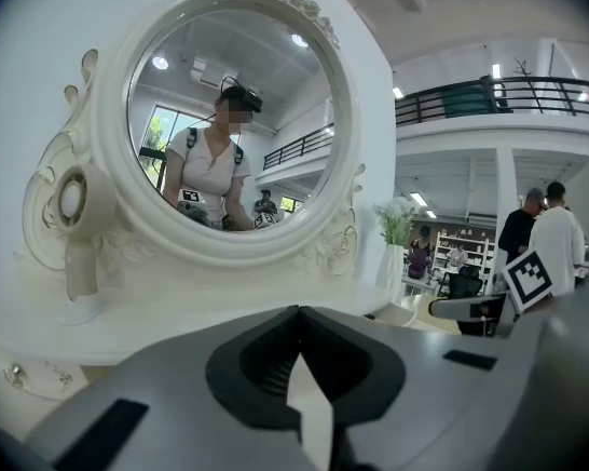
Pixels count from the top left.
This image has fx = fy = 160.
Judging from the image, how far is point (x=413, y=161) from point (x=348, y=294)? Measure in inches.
124.9 inches
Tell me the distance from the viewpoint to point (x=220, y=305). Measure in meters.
0.239 meters
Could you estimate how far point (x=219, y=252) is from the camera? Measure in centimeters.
22.5 centimeters
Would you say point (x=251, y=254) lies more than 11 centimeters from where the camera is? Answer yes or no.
yes
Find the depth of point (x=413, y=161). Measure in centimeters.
235.0 centimeters
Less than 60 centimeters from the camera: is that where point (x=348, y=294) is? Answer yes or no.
yes
